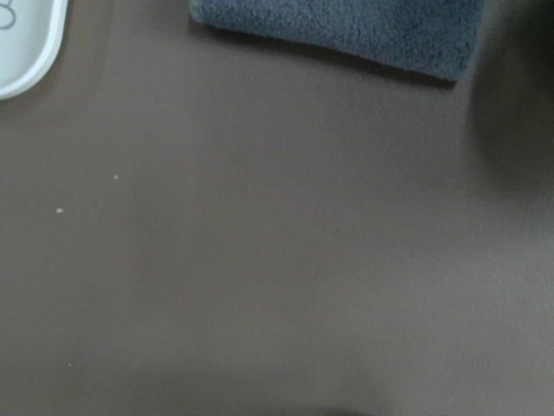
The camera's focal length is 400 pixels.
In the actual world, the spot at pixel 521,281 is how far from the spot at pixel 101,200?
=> Somewhere around 0.193 meters.
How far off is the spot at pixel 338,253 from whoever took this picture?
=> That's 0.180 meters.
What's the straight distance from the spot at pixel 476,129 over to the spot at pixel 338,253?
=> That's roughly 0.081 meters.
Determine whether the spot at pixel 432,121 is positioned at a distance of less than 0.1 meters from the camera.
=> No.
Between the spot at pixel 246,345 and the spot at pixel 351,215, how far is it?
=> Just about 0.076 meters.
